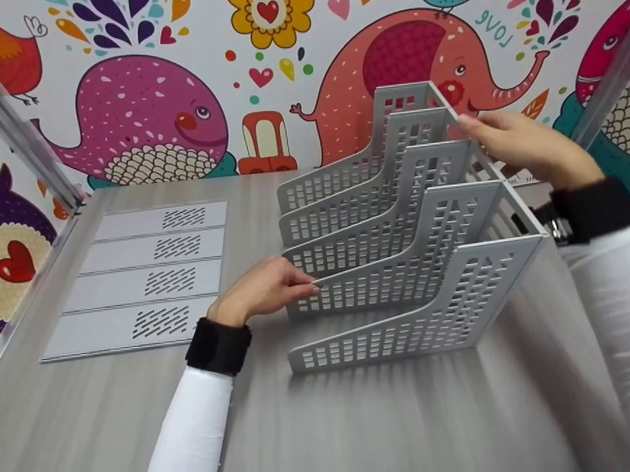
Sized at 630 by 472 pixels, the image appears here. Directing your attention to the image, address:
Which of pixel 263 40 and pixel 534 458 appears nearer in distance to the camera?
pixel 534 458

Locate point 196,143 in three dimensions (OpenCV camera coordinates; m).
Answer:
(-0.261, -0.203, 0.754)

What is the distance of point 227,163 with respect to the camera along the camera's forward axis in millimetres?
799

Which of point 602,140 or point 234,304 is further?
point 602,140

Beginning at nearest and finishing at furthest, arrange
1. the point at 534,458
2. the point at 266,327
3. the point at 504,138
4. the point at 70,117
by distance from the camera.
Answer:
the point at 504,138 → the point at 534,458 → the point at 266,327 → the point at 70,117

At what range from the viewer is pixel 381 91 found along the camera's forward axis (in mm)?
532

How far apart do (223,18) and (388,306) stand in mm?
558

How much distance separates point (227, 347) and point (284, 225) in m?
0.267

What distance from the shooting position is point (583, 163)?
0.328 m

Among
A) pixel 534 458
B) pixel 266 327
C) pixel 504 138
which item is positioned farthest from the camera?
pixel 266 327

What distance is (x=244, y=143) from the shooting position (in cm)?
75.9

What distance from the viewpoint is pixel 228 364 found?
0.410 m

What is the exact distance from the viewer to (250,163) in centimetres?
79.7

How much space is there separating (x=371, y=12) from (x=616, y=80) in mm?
522

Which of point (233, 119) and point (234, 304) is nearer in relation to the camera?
point (234, 304)

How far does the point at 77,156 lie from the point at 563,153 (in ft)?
2.900

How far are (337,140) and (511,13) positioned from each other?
0.388m

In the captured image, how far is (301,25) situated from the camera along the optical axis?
1.938 ft

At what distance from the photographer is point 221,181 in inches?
31.77

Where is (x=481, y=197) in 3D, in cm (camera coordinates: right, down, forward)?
(19.2, -4.4, 38.9)

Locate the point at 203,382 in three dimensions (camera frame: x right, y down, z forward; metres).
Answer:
(-0.125, 0.164, 0.391)

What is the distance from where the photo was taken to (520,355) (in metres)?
0.489

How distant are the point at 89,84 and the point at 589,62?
97.3 centimetres
